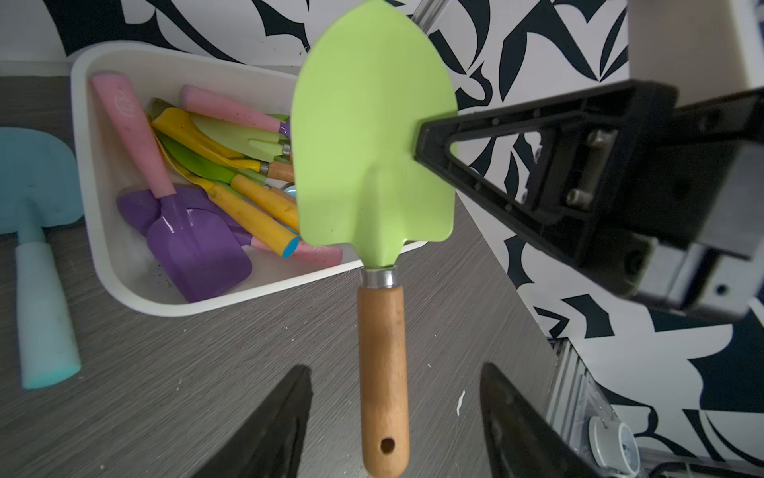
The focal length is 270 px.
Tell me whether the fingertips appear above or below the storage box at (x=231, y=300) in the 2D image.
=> below
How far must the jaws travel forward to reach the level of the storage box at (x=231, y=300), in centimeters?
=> 10.9 centimeters
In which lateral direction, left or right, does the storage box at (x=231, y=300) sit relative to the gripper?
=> left
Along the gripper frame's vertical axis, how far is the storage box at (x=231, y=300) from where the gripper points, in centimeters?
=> down 5.9 centimeters
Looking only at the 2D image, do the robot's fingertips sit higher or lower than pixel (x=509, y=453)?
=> higher
